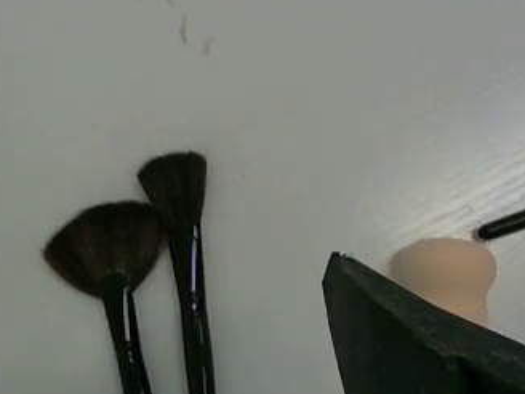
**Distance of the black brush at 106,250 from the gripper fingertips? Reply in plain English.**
About 193 mm from the black brush at 106,250.

